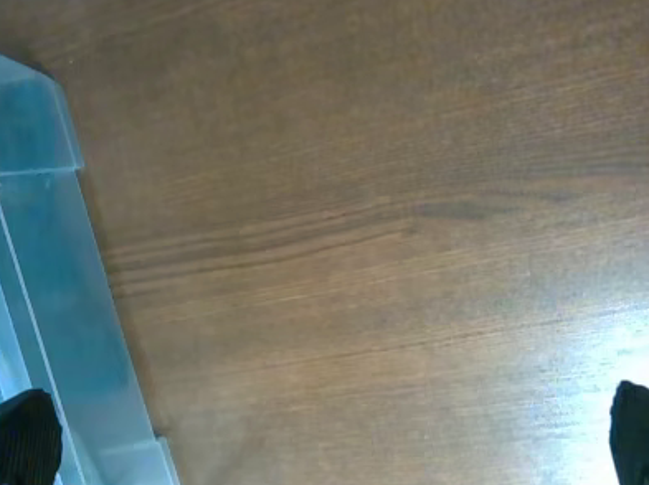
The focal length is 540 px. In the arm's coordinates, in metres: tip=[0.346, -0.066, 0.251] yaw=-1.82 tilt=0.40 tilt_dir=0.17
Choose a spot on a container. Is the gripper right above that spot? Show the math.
Container: pixel (45, 330)
Spot straight below the gripper: (383, 250)
Error right in the picture ≈ -0.177 m
Error up in the picture ≈ -0.037 m
Picture right, in the arm's axes = (cos(yaw), sin(yaw)) = (cos(-1.82), sin(-1.82)) = (-0.247, -0.969)
Picture up, in the arm's axes = (-sin(yaw), cos(yaw)) = (0.969, -0.247)
Move = error right × picture right + error up × picture up = -0.177 × (-0.247, -0.969) + (-0.037) × (0.969, -0.247) = (0.008, 0.181) m
Goal = tip + move = (0.346, -0.066) + (0.008, 0.181) = (0.354, 0.115) m
Distance to move = √(0.008² + 0.181²) = 0.181 m
Lined up (within 0.02 m)? 0.181 ≥ 0.02, so no
